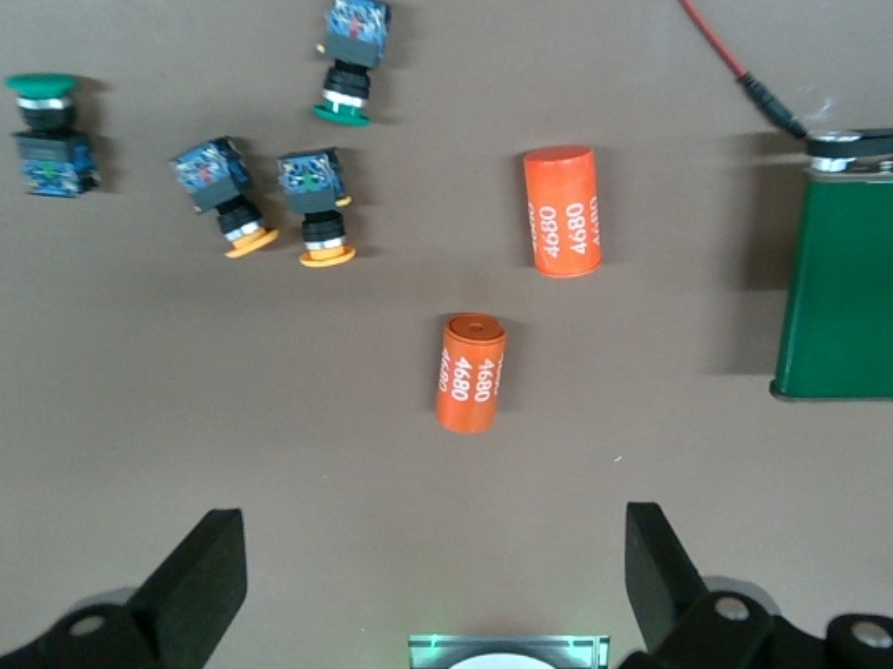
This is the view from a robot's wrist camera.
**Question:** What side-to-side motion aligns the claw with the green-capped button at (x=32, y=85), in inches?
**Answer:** left 10.9 in

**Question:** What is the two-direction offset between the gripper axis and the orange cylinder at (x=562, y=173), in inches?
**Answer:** right 2.4 in / up 4.2 in

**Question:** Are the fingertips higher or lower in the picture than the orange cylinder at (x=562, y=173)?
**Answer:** lower

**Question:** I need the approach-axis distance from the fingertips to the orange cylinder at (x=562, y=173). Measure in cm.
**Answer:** approx. 25.6 cm

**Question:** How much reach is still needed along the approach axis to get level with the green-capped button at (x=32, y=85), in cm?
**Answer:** approx. 25.9 cm

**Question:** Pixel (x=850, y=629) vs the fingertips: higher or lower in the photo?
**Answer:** lower

